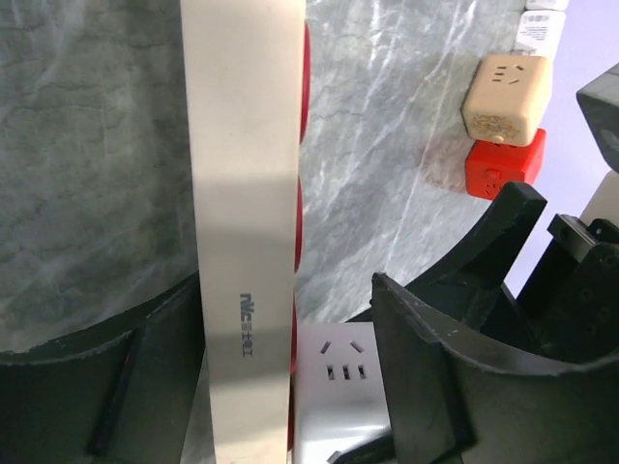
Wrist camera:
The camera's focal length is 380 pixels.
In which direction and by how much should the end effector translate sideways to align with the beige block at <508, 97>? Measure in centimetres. Right 17.2 centimetres
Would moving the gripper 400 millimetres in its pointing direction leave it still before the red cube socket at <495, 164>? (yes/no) No
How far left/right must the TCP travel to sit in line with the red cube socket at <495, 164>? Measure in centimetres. Right 19.0 centimetres
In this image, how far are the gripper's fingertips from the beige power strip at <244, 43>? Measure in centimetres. 9.1 centimetres
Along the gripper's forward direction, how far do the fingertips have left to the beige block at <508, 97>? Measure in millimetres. 212 millimetres
